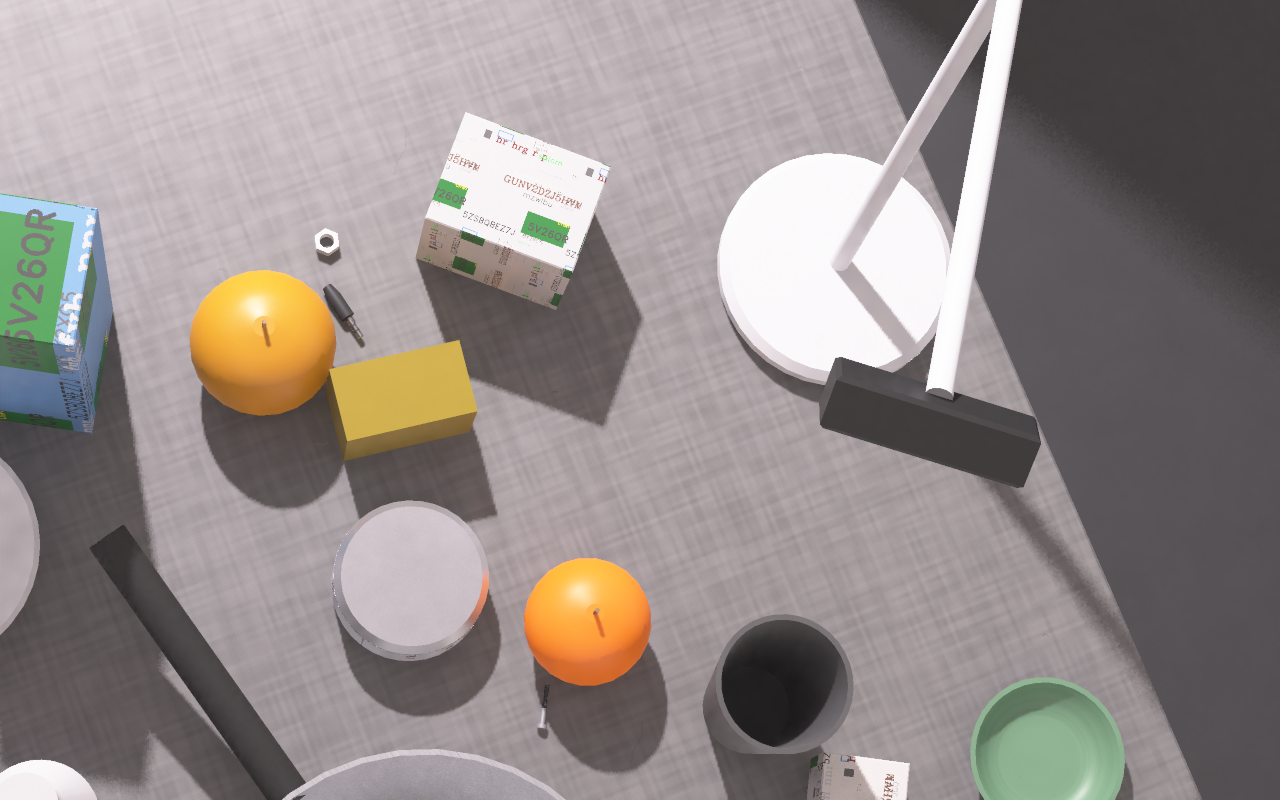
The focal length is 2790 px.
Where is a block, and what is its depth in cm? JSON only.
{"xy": [401, 400], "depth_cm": 152.0}
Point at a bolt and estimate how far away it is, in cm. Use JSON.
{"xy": [544, 708], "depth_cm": 154.3}
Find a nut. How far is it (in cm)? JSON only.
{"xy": [326, 234], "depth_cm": 158.5}
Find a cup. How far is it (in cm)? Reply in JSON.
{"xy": [778, 687], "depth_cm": 156.5}
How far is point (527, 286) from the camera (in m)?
1.574
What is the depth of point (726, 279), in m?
1.602
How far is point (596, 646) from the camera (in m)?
1.498
